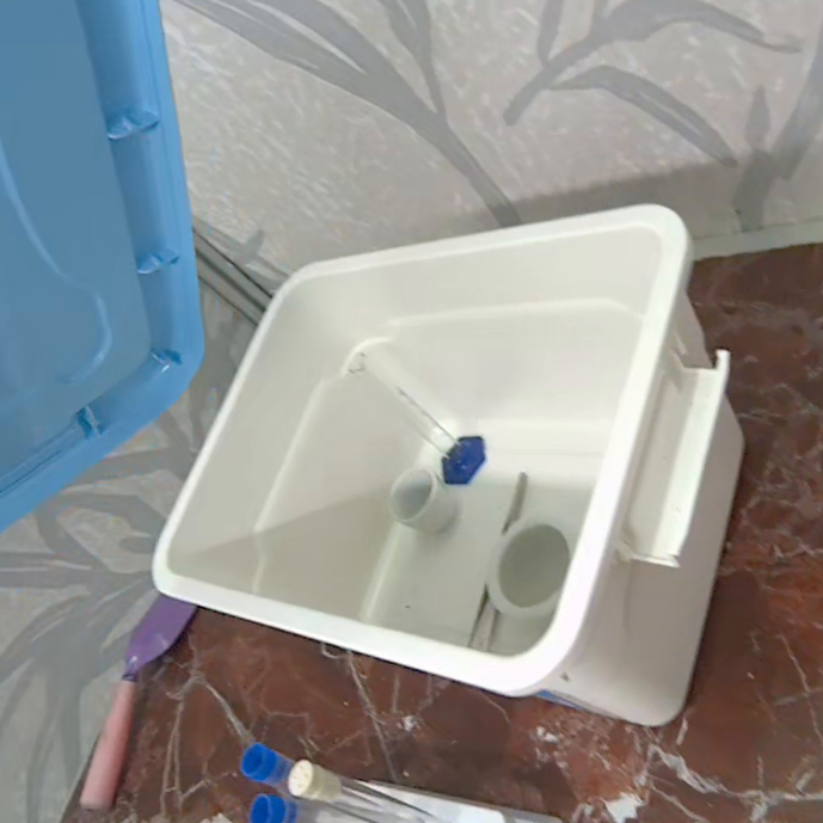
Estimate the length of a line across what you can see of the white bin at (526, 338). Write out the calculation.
Physical size ≈ 23.5 cm
Edge pixels: (410, 665), (519, 228)
Apparent size = √((519 − 410)² + (665 − 228)²) = 450 px
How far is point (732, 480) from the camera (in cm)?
49.2
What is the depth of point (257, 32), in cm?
61.7
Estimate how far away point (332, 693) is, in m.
0.623
